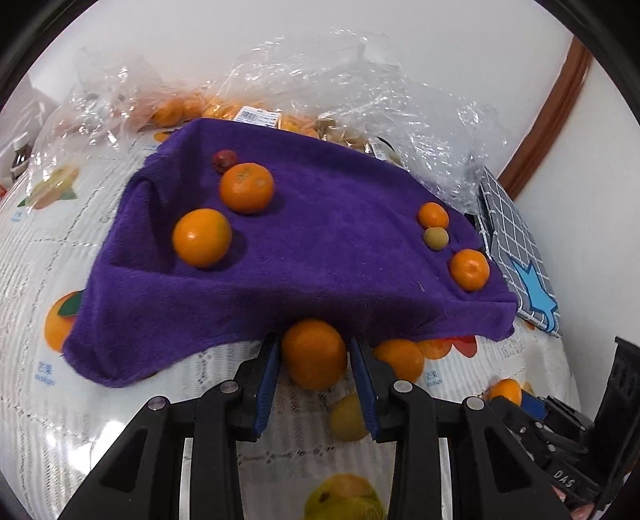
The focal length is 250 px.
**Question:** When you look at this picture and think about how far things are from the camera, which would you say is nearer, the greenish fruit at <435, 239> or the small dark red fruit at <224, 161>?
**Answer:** small dark red fruit

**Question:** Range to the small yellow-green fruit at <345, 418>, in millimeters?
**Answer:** 101

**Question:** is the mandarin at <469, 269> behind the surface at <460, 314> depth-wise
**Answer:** Yes.

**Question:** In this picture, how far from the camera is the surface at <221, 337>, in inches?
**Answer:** 4.4

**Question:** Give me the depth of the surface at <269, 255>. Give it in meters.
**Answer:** 0.161

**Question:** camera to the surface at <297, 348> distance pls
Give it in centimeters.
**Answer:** 10.5

